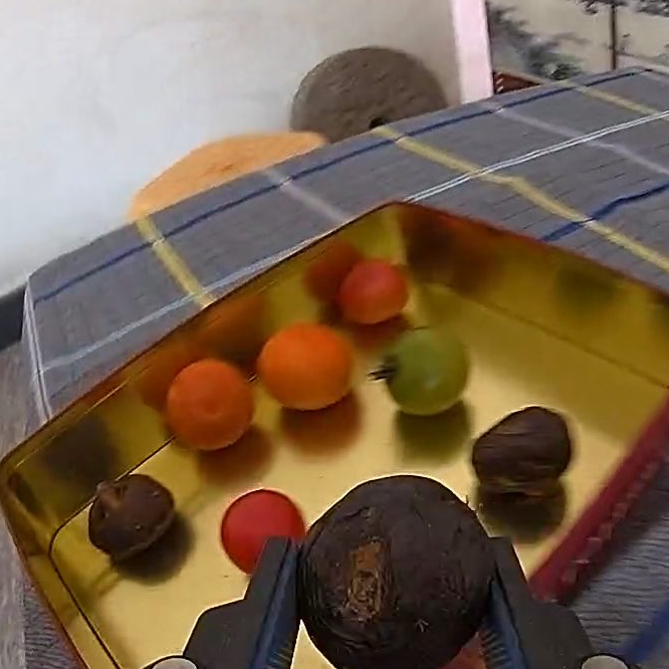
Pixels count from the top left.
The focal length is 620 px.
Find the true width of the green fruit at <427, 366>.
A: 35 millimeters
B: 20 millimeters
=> A
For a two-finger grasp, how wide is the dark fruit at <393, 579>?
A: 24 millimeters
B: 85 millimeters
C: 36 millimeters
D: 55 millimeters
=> C
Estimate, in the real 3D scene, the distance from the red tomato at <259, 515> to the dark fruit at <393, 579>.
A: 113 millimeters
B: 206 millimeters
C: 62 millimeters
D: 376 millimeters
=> A
